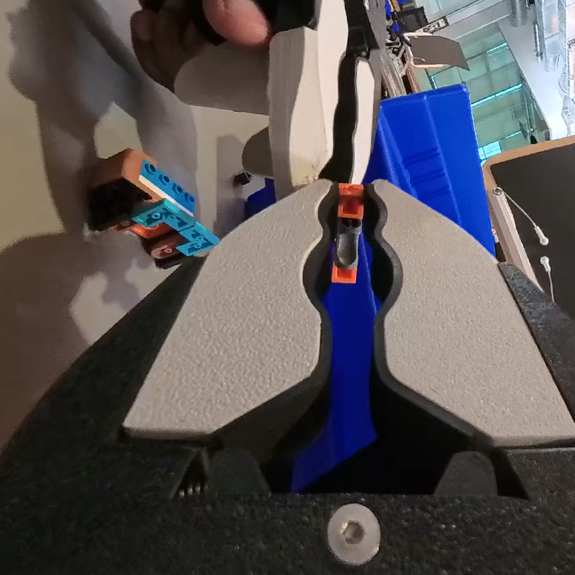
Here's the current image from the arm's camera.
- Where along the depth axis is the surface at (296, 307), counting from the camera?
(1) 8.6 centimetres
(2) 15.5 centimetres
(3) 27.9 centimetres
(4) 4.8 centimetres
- 1
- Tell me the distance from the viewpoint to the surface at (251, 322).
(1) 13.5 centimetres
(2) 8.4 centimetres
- 2
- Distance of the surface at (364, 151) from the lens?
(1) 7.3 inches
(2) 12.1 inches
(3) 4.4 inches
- 1
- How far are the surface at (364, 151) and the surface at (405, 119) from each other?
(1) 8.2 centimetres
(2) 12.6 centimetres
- 1
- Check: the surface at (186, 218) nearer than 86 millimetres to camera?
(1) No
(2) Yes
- 1
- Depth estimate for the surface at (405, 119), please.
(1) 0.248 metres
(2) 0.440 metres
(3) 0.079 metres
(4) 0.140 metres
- 1
